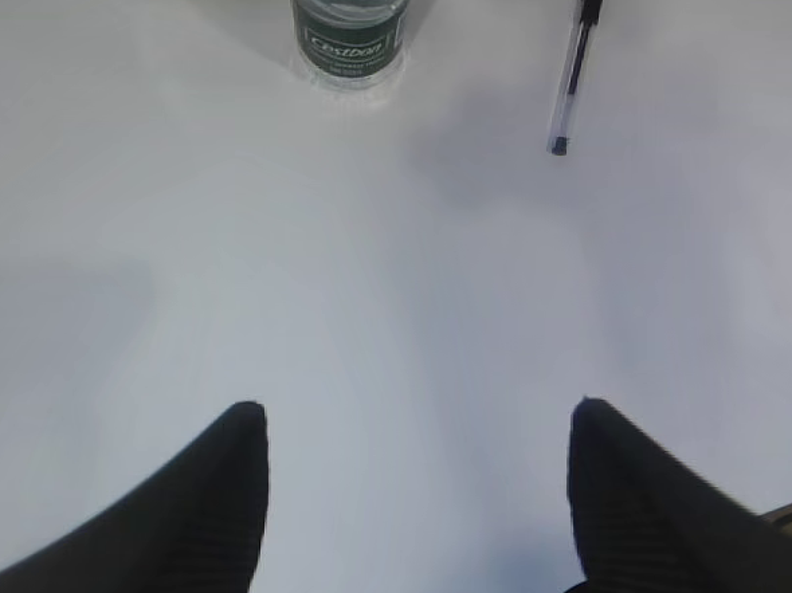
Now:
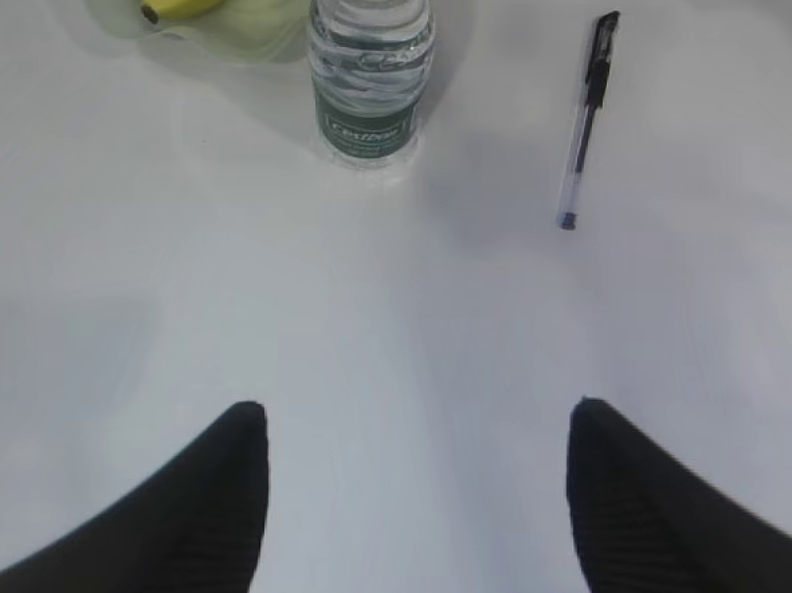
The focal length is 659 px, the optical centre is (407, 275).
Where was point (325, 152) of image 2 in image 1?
[305, 71]
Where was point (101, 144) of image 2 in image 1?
[66, 61]
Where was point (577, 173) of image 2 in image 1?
[571, 95]
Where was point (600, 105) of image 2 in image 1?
[595, 22]
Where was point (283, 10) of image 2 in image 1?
out of view
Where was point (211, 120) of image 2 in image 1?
[183, 35]
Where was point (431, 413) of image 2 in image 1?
[417, 343]
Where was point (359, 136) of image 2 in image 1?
[340, 51]
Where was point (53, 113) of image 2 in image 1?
[13, 28]
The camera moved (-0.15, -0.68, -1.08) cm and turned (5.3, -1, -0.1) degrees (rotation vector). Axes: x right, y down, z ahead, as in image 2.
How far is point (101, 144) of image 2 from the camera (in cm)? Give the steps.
Match in image 1: (66, 61)
Lens distortion: small
Without the rotation = (66, 61) rotated by (-5.3, 1, 0.1) degrees = (89, 128)
Parallax in y = 128 - 144 = -16 px
Pixels from centre = 128 - 275 = -147 px
Depth = (focal length * move down - pixels from centre * move ahead) / parallax = (659 * (-0.68) - (-147) * (-1.08)) / (-16) = (-448.12 - 158.76) / (-16) = -606.88 / (-16) = 37.9 cm
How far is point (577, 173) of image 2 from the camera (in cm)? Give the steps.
Match in image 1: (571, 95)
Lens distortion: small
Without the rotation = (571, 95) rotated by (-5.3, 1, 0.1) degrees = (580, 159)
Parallax in y = 159 - 173 = -14 px
Pixels from centre = 159 - 275 = -116 px
Depth = (focal length * move down - pixels from centre * move ahead) / parallax = (659 * (-0.68) - (-116) * (-1.08)) / (-14) = (-448.12 - 125.28) / (-14) = -573.4 / (-14) = 41.0 cm
